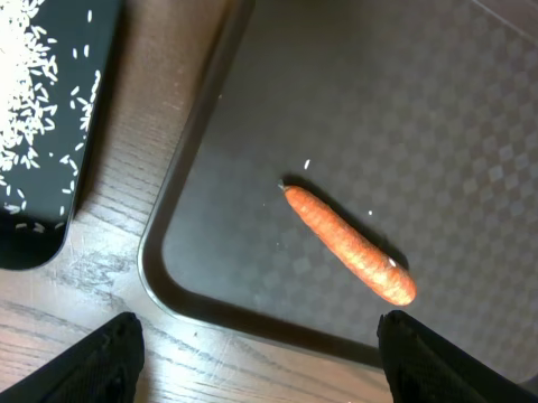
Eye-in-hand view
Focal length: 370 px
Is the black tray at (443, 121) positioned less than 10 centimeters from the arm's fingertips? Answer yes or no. No
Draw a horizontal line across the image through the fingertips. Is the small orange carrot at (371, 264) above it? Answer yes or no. Yes.
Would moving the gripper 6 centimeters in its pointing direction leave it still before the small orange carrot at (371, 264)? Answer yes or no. Yes
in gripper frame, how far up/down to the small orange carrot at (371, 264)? The gripper should go 8.1 centimeters down.
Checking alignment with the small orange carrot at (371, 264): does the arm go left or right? Right, judging by the image.
